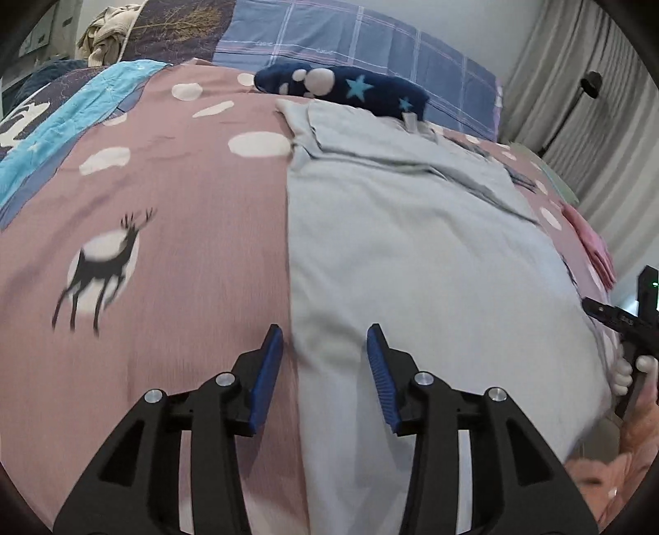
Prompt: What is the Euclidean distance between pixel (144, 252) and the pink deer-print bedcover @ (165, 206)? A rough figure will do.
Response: Roughly 5cm.

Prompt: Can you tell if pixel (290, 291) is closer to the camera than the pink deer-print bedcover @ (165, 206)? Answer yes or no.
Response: Yes.

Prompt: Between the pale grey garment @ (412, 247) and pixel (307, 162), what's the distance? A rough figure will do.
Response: Roughly 12cm.

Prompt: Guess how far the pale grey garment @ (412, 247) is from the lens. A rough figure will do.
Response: Roughly 18cm.

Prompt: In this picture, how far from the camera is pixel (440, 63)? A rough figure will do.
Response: Roughly 86cm.

